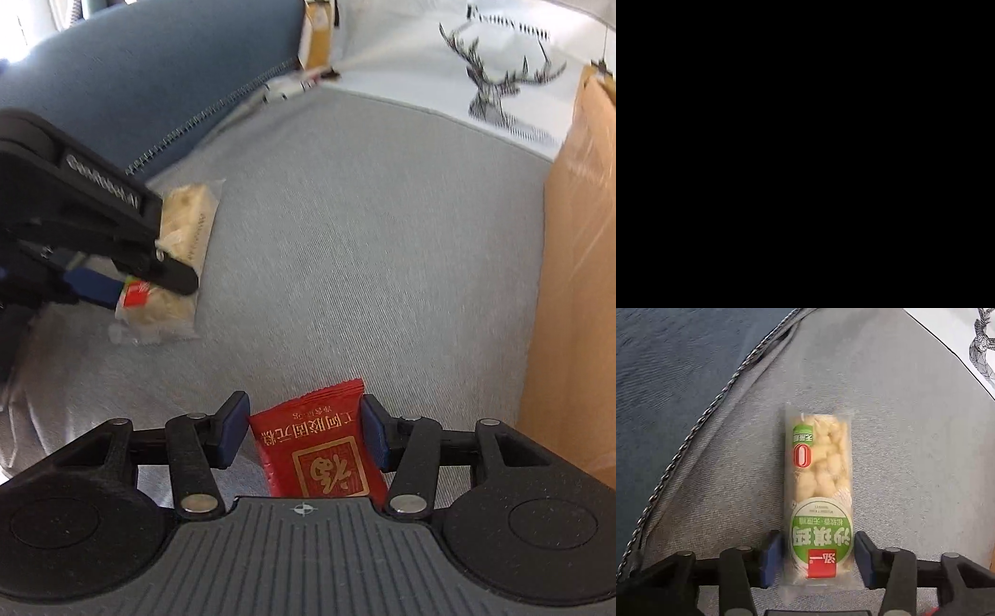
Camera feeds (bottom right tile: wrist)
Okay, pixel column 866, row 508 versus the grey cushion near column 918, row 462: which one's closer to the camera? pixel column 866, row 508
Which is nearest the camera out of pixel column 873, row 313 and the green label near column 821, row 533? the green label near column 821, row 533
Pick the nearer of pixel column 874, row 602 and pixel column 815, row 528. pixel column 815, row 528
